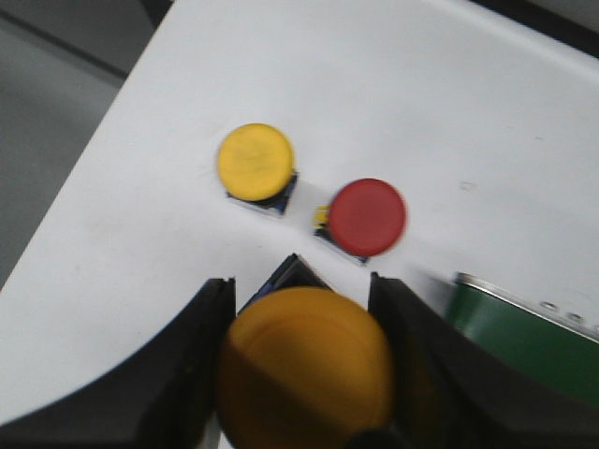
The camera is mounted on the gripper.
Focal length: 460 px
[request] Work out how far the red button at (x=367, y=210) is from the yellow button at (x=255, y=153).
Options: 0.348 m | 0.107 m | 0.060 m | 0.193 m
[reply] 0.060 m
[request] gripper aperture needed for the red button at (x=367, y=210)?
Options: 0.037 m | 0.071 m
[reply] 0.037 m
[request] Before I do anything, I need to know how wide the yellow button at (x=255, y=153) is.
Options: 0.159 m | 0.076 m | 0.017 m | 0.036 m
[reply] 0.036 m
